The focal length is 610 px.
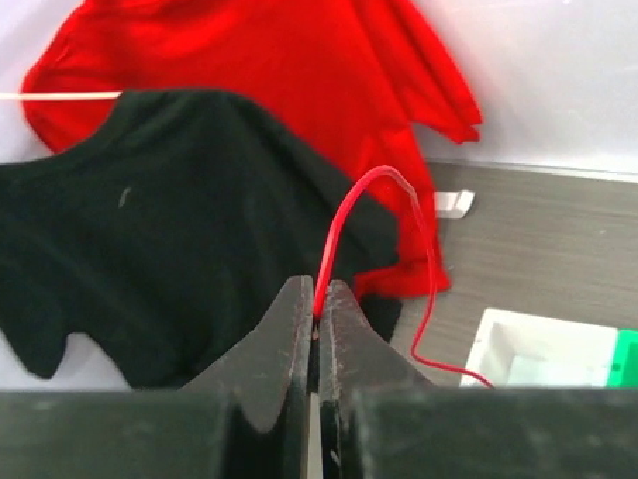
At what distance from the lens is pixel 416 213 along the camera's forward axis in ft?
2.349

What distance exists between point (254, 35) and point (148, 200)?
21.2 centimetres

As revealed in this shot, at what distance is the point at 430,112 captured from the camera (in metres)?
0.696

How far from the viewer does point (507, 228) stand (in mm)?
726

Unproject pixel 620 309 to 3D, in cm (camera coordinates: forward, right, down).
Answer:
(60.4, 30.1, 6.9)

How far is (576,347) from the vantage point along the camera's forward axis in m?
0.553

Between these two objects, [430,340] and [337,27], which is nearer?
[337,27]

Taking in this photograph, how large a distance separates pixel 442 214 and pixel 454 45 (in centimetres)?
21.2

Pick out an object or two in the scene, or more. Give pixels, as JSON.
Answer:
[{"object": "red cable", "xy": [330, 251]}]

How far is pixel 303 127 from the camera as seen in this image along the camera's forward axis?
733mm

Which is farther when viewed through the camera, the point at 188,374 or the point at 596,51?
the point at 188,374

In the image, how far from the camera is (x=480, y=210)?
0.764 metres

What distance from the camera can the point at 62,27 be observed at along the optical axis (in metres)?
0.615

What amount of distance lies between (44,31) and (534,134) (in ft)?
1.913

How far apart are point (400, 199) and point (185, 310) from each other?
296mm

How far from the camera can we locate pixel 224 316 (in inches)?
29.45

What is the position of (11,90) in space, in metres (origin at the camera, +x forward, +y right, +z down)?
(0.672, -0.341, -0.165)

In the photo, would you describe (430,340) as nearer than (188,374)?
Yes
